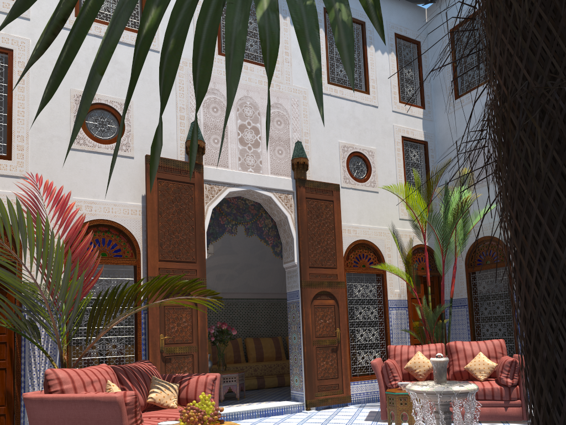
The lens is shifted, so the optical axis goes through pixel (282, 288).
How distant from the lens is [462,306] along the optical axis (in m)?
6.16

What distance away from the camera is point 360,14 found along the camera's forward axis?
20.1 ft

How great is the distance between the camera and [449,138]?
6392 mm

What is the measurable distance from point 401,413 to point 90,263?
263 cm

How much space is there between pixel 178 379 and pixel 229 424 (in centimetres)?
99

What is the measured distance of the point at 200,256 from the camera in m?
4.67

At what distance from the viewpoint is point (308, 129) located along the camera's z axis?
5.54m

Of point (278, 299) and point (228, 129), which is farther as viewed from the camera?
point (278, 299)

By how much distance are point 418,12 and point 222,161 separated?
3929 mm

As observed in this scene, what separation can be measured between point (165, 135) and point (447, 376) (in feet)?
11.8

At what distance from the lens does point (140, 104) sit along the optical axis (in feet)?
15.1

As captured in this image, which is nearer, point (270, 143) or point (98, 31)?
point (98, 31)

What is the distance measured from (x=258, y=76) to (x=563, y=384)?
543cm

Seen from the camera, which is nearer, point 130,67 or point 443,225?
point 130,67

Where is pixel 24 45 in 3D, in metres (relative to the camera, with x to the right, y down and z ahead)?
(-2.22, -2.09, 4.16)

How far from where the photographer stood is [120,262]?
4366 mm

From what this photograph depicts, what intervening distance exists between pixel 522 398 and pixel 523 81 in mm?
4155

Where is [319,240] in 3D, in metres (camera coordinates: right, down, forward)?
(0.41, -0.54, 5.38)

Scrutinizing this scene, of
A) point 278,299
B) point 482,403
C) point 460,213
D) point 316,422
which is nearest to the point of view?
point 482,403

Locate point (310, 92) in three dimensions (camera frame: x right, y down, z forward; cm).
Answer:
(32, -228, 562)

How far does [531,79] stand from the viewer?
475mm

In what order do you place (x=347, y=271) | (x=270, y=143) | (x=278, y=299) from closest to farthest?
1. (x=270, y=143)
2. (x=347, y=271)
3. (x=278, y=299)

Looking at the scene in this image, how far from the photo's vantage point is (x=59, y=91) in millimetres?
4266
